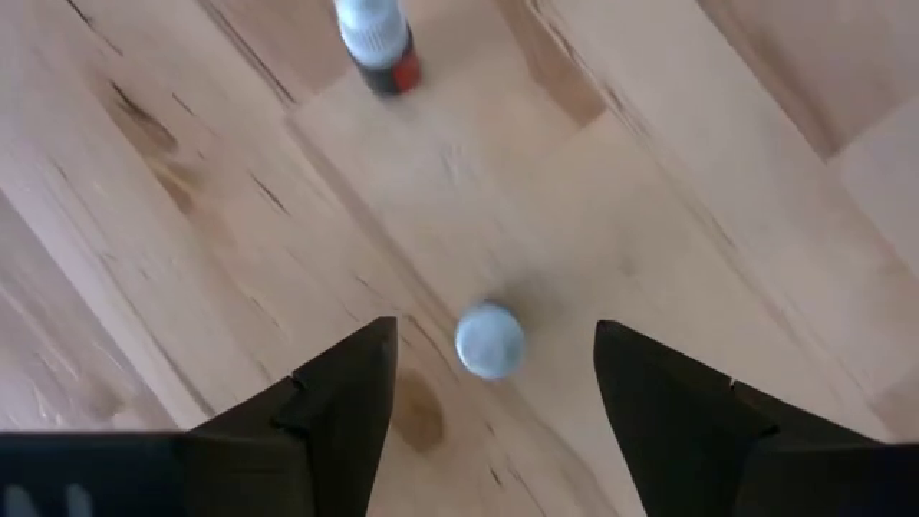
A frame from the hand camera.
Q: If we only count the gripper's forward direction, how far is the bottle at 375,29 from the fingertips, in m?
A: 0.034 m.
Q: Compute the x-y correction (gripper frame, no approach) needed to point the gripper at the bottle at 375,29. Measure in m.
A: Left 0.032 m; up 0.071 m.
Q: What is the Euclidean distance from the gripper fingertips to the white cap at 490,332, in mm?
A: 5 mm.
